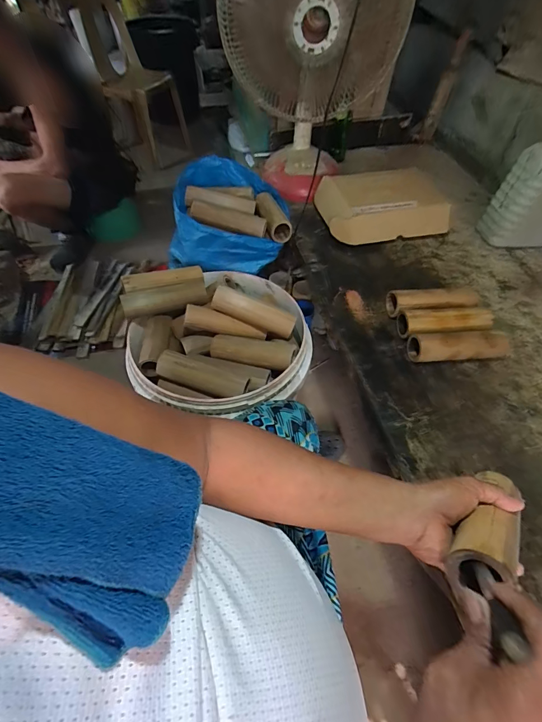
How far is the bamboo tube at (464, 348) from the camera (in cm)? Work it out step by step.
Opposite edges: (405, 349), (509, 344)
True span ≈ 19.9 cm
Span in pixels = √((509 − 405)² + (349 − 344)²) = 104 px
Focal length ≈ 360 px
Distance = focal length × true span / span in pixels = 360 × 19.9 / 104 = 68.9 cm
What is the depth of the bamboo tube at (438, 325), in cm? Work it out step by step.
Opposite edges: (396, 326), (492, 315)
True span ≈ 19.7 cm
Span in pixels = √((492 − 396)² + (326 − 315)²) = 97 px
Distance = focal length × true span / span in pixels = 360 × 19.7 / 97 = 73.1 cm
